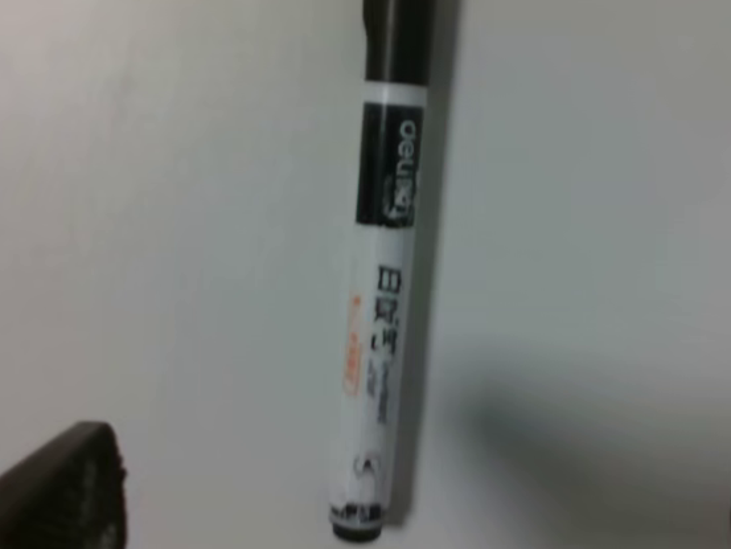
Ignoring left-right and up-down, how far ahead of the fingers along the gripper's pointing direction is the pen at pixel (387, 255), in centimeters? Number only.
7.5
